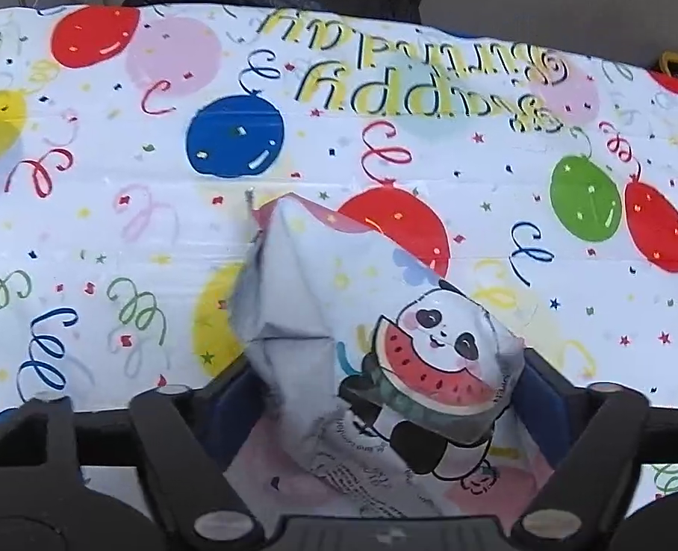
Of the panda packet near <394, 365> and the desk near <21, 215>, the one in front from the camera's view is the panda packet.
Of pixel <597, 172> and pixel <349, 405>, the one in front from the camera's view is pixel <349, 405>.
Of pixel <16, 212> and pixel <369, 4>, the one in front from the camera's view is pixel <16, 212>.
